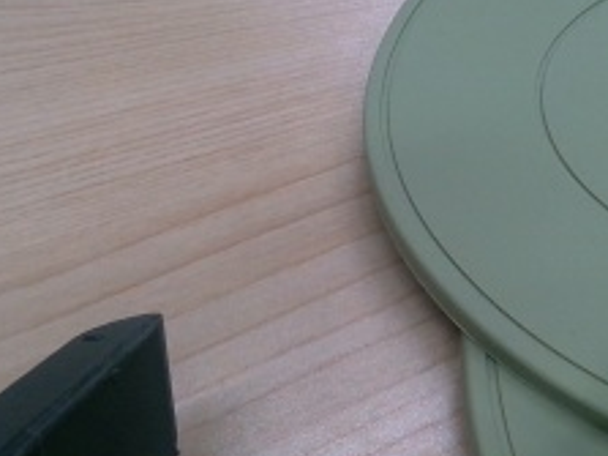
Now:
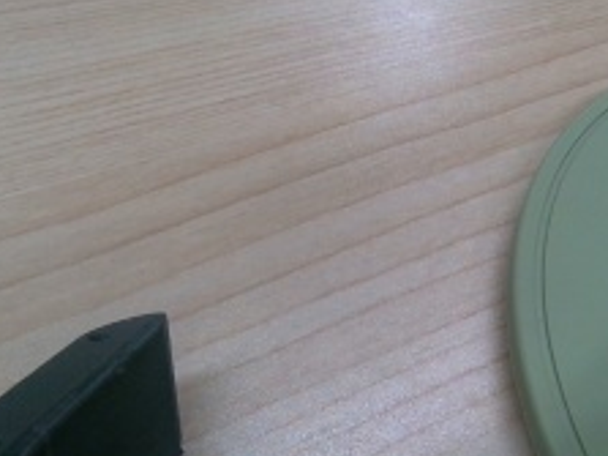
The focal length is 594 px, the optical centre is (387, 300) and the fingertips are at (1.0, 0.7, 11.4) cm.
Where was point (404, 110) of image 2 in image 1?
[363, 162]
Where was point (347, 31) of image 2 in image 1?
[309, 85]
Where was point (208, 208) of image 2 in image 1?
[167, 268]
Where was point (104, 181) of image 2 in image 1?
[65, 244]
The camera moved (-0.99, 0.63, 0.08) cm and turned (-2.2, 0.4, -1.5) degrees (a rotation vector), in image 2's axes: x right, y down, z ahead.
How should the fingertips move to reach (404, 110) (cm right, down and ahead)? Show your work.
In image 1: (363, 162)
Lens distortion: small
With the camera's turn undone = (363, 162) rotated by (2.2, -0.4, 1.5) degrees = (363, 137)
Shift in x = 363 - 404 = -41 px
Pixels from centre = 363 - 387 = -24 px
Depth = (focal length · move right - pixels from centre · move ahead) / shift = (594 · (-0.99) - (-24) · 0.08) / (-41) = (-588.06 - (-1.92)) / (-41) = -586.14 / (-41) = 14.3 cm
Right of the camera = (x - centre x) · depth / focal length = (404 - 387) · 14.3 / 594 = 0.4 cm
Down from the camera = (y - centre y) · depth / focal length = (110 - 300) · 14.3 / 594 = -4.6 cm
From the fingertips = (right, down, depth) - fingertips = (0.4, -4.6, 14.3) - (1.0, 0.7, 11.4) = (-0.6, -5.3, 2.9) cm
Between the fingers? no
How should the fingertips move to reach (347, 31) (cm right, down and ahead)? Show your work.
In image 1: (309, 85)
Lens distortion: small
With the camera's turn undone = (309, 85) rotated by (2.2, -0.4, 1.5) degrees = (310, 57)
Shift in x = 310 - 347 = -37 px
Pixels from centre = 310 - 387 = -77 px
Depth = (focal length · move right - pixels from centre · move ahead) / shift = (594 · (-0.99) - (-77) · 0.08) / (-37) = (-588.06 - (-6.16)) / (-37) = -581.9 / (-37) = 15.7 cm
Right of the camera = (x - centre x) · depth / focal length = (347 - 387) · 15.7 / 594 = -1.1 cm
Down from the camera = (y - centre y) · depth / focal length = (31 - 300) · 15.7 / 594 = -7.1 cm
From the fingertips = (right, down, depth) - fingertips = (-1.1, -7.1, 15.7) - (1.0, 0.7, 11.4) = (-2.1, -7.8, 4.3) cm
Between the fingers? no
